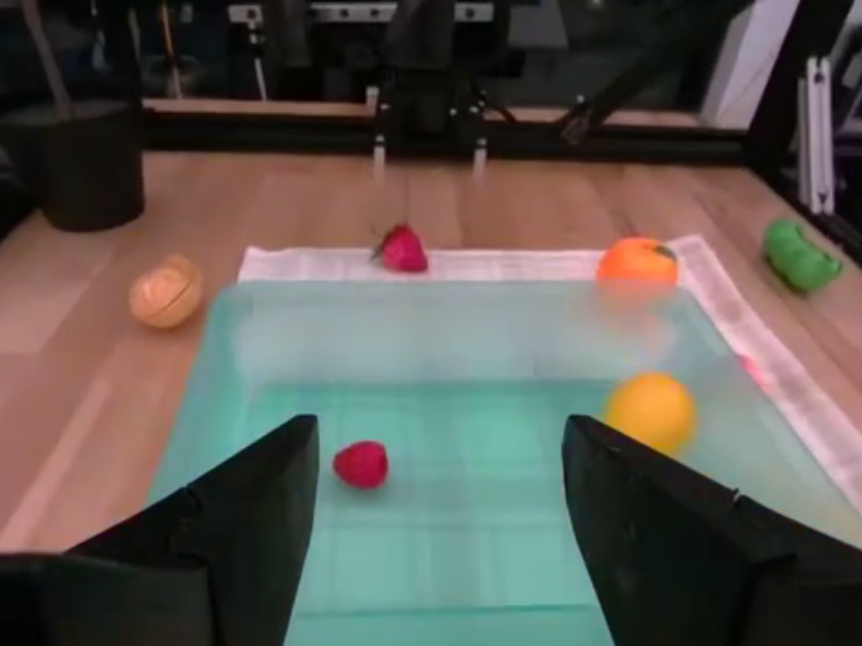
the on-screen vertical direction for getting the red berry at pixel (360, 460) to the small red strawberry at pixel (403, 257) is up
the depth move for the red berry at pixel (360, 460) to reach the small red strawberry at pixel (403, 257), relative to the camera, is farther
